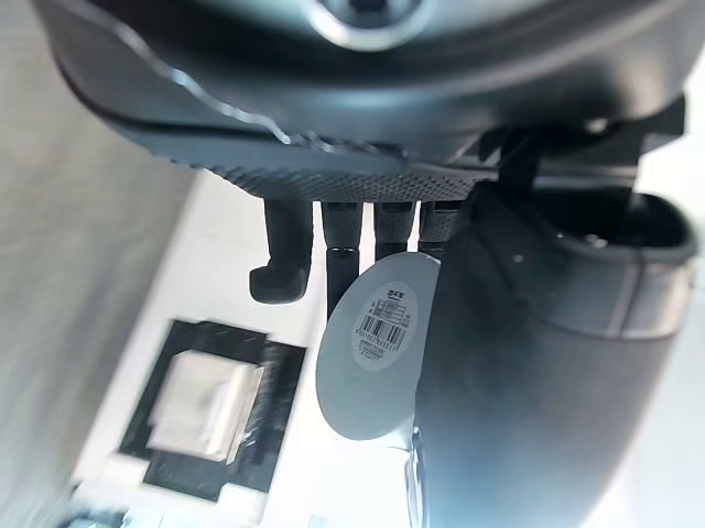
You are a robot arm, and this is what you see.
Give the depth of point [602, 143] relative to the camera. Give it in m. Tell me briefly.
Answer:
0.05 metres or so.
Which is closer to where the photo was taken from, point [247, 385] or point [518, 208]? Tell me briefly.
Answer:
Should be point [518, 208].
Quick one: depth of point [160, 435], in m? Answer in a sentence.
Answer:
Point [160, 435] sits about 0.97 metres away.
